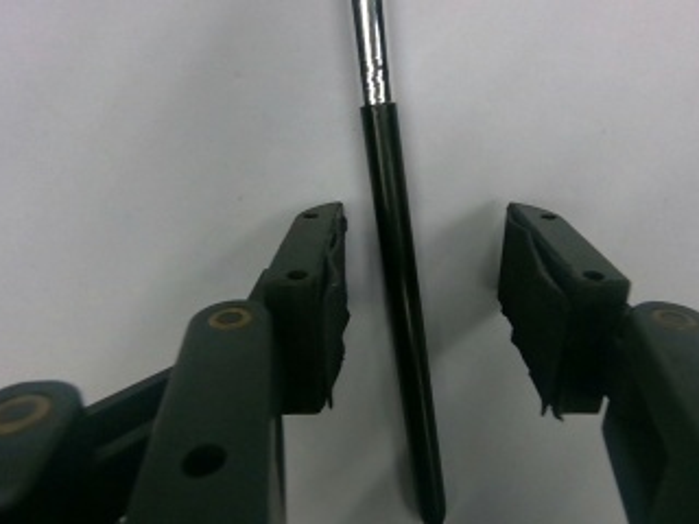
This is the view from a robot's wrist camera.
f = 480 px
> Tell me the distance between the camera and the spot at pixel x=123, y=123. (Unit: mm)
108 mm
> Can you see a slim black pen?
Yes
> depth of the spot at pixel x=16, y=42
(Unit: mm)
105 mm
